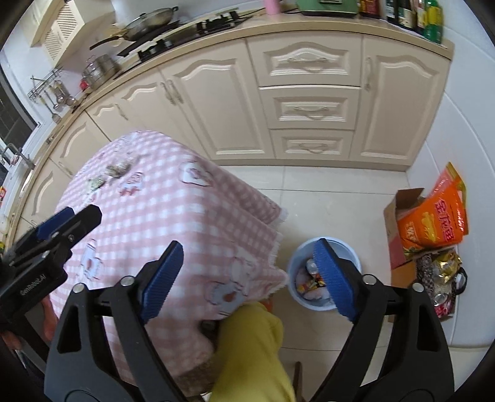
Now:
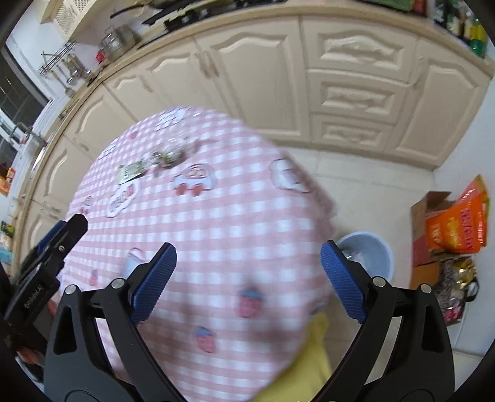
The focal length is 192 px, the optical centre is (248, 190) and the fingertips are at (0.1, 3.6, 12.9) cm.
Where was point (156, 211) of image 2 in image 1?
[107, 210]
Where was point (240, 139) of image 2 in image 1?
[166, 151]
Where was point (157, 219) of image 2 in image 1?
[106, 215]
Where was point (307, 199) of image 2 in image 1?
[203, 190]
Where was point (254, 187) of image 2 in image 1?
[166, 184]
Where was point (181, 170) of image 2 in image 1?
[126, 178]
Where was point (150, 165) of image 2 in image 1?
[107, 177]
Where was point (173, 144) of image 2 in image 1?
[124, 160]
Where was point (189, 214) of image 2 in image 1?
[125, 209]
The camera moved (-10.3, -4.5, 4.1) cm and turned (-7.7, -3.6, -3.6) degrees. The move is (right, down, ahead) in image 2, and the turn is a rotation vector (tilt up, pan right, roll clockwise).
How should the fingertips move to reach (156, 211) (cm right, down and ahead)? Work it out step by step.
Same point in image 1: (107, 210)
Lens distortion: significant, but it mostly cancels in the depth
Without the rotation = (107, 210) rotated by (7.7, 3.6, 3.6) degrees = (125, 176)
Disparity in y = 176 - 211 = -35 px
Pixels from centre = 176 - 190 = -14 px
Depth = (focal length × move down - pixels from centre × move ahead) / disparity = (192 × (-4.5) - (-14) × 4.1) / (-35) = (-864 - (-57.4)) / (-35) = -806.6 / (-35) = 23.0 cm
Right of the camera ≈ -12.1 cm
Down from the camera ≈ 2.8 cm
Offset = (right, down, depth) - fingertips = (-12.1, 2.8, 23.0) - (0.1, 3.6, 12.9) = (-12.2, -0.8, 10.1) cm
Between the fingers? no
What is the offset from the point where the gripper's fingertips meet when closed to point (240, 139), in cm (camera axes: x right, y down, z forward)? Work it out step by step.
Same point in image 1: (166, 151)
Lens distortion: too large to triangulate
Depth by eye ≈ 24.6 cm
Right of the camera ≈ -1.0 cm
Down from the camera ≈ -6.7 cm
Offset = (right, down, depth) - fingertips = (-1.0, -6.7, 24.6) - (0.1, 3.6, 12.9) = (-1.1, -10.3, 11.7) cm
Between the fingers? no
